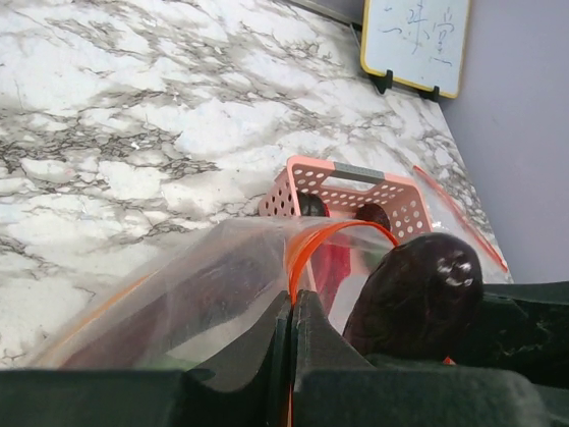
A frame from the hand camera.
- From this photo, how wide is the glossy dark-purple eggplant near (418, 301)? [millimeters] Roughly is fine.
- Somewhere near 39 mm.
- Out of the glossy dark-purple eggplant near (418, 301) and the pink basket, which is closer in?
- The glossy dark-purple eggplant sits closer.
